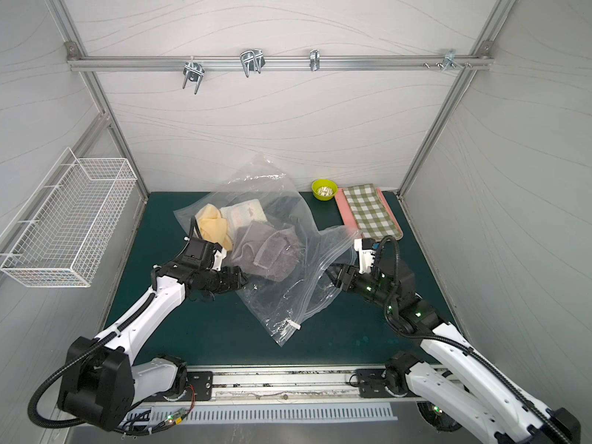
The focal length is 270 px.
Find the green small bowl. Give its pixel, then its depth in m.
(323, 189), 1.214 m
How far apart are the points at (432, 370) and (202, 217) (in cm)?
88.2
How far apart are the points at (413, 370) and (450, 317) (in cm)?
36.9
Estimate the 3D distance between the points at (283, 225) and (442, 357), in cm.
68.9
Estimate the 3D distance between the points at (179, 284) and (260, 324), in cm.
36.6
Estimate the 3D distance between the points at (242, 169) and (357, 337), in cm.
77.6
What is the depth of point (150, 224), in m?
1.126
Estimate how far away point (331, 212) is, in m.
1.196
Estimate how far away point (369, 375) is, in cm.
77.5
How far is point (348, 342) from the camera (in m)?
0.831
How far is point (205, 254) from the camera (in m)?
0.684
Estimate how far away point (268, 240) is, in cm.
91.4
